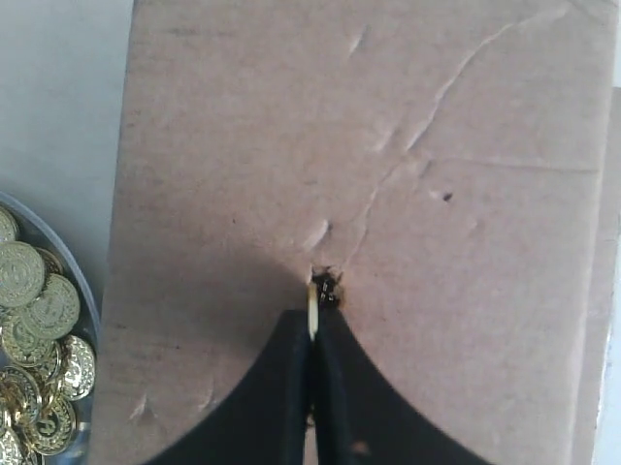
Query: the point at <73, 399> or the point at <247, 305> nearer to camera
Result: The point at <247, 305>.
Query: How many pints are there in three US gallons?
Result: There are 24 US pints in three US gallons.
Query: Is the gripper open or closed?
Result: It looks closed.
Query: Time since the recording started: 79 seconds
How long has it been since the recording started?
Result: 79 seconds
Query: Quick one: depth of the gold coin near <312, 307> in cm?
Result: 12.1cm.
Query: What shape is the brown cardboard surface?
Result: It is roughly rectangular, with straight sides.
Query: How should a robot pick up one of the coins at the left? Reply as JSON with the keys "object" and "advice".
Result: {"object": "coin", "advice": "Grip one coin by its edges and lift it slowly so the others in the pile are not scattered."}
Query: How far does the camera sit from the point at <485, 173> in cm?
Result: 12.9cm.
